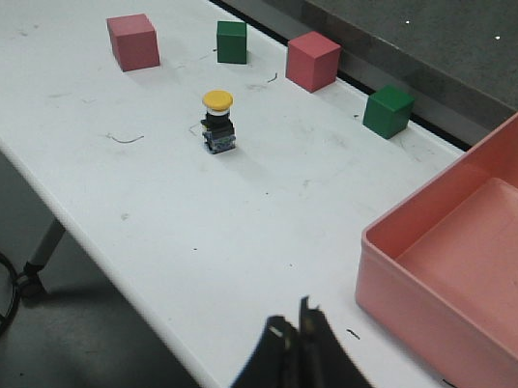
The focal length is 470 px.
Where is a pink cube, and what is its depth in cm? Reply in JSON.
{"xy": [132, 33], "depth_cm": 71.0}
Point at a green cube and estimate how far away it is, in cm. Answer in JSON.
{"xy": [388, 106], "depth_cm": 65.6}
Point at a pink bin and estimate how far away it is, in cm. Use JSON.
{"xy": [480, 269], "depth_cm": 53.5}
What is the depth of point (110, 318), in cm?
126.8
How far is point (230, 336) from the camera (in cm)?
46.4
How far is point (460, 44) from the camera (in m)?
0.690
